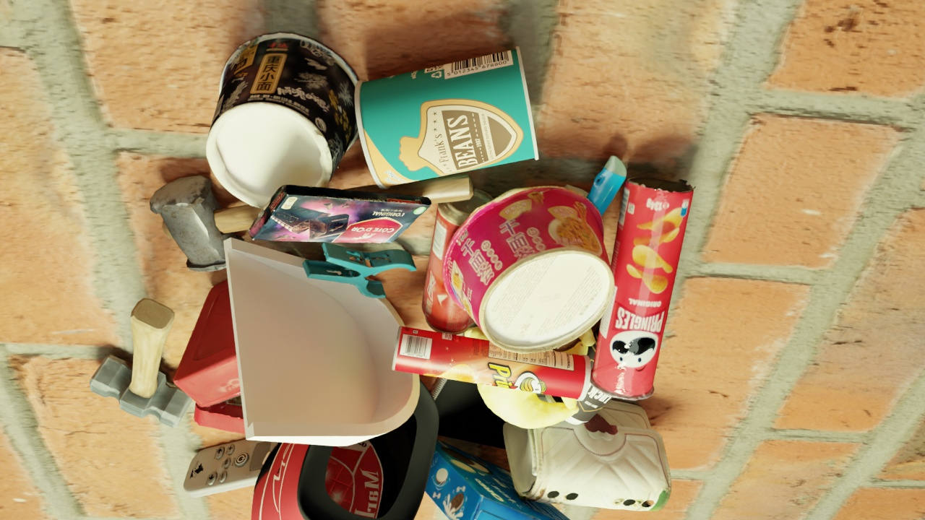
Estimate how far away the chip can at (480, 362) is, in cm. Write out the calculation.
Edge pixels: (396, 348), (590, 379)
Real span across the view: about 21.9 cm
Span in pixels = sqrt((590 - 396)^2 + (379 - 348)^2) = 196 px
Focal length: about 660 px
Distance = focal length * real span / span in pixels = 660 * 21.9 / 196 = 73.7 cm
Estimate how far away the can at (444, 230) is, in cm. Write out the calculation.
Edge pixels: (474, 189), (452, 333)
Real span across the view: about 15.9 cm
Span in pixels = sqrt((474 - 452)^2 + (333 - 189)^2) = 146 px
Distance = focal length * real span / span in pixels = 660 * 15.9 / 146 = 71.9 cm
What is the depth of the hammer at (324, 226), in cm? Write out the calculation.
Edge pixels: (150, 199), (471, 197)
Real span across the view: about 32.4 cm
Span in pixels = sqrt((471 - 150)^2 + (199 - 197)^2) = 321 px
Distance = focal length * real span / span in pixels = 660 * 32.4 / 321 = 66.6 cm
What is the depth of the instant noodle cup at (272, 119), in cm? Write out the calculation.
Edge pixels: (264, 34), (263, 207)
Real span across the view: about 15.5 cm
Span in pixels = sqrt((264 - 263)^2 + (207 - 34)^2) = 173 px
Distance = focal length * real span / span in pixels = 660 * 15.5 / 173 = 59.1 cm
